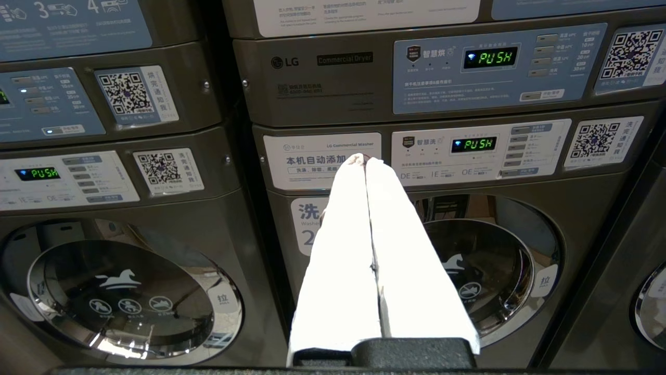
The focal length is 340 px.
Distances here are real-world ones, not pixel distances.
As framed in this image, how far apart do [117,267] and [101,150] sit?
31.7 cm

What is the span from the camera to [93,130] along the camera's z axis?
1.730ft

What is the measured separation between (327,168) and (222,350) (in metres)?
0.643

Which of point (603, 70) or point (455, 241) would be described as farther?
point (455, 241)

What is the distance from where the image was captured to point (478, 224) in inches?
26.07

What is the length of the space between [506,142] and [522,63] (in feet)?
0.404

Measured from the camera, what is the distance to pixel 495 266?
2.422ft

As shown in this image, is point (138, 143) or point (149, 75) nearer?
point (149, 75)

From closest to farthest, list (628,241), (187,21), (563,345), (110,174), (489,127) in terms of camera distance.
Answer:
(187,21)
(489,127)
(110,174)
(628,241)
(563,345)

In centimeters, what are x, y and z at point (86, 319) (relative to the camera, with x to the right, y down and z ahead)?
(-61.6, 32.1, 84.6)

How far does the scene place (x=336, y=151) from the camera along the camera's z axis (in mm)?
551

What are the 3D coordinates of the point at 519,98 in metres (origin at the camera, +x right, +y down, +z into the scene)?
(0.272, -0.136, 0.494)

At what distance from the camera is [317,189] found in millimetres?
598

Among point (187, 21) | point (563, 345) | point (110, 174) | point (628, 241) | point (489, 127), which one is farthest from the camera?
point (563, 345)

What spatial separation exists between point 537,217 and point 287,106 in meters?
0.510

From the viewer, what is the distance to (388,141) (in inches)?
21.19

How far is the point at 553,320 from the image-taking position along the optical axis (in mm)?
905

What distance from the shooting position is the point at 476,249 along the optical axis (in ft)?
2.324

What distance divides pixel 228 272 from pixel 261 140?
0.339m

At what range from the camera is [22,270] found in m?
0.732

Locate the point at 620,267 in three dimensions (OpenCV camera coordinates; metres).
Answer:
(0.621, 0.165, 0.727)

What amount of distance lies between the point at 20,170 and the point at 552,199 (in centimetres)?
92.6

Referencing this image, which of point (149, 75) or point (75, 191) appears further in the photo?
point (75, 191)
